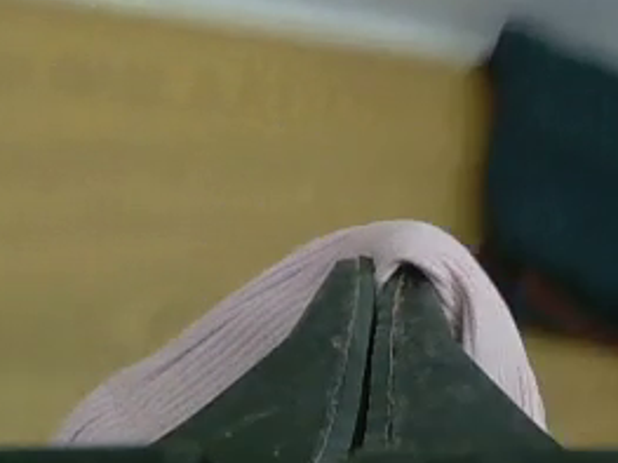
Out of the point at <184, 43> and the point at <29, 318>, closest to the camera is the point at <29, 318>.
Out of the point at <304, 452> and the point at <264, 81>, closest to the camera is the point at <304, 452>.
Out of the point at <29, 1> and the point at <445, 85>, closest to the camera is the point at <29, 1>.
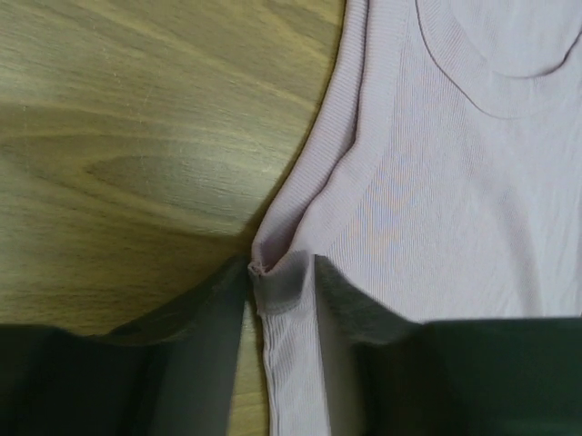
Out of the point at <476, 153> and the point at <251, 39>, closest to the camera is the point at <251, 39>.
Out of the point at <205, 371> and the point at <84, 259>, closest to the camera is the point at <205, 371>.
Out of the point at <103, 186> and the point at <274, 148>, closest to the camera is the point at <103, 186>.
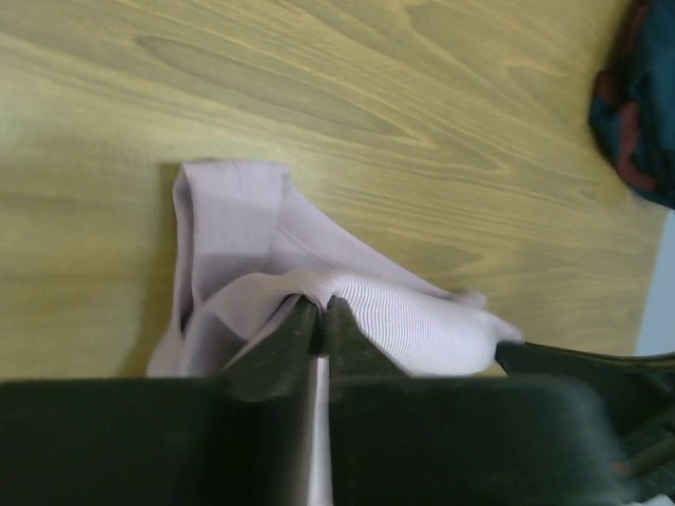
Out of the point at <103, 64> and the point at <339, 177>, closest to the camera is the point at <103, 64>.
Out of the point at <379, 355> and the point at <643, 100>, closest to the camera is the point at <379, 355>.
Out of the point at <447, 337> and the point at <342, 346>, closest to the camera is the point at <342, 346>.
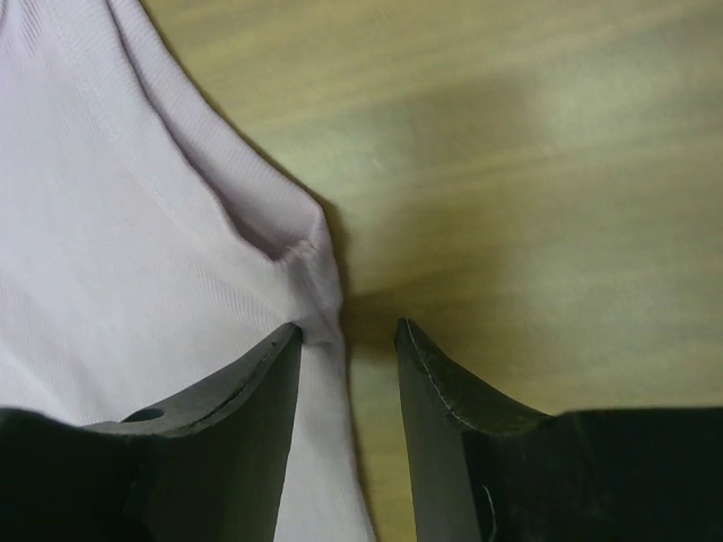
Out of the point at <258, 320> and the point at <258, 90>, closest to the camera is the point at <258, 90>.
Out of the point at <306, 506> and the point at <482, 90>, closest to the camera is the point at <482, 90>.
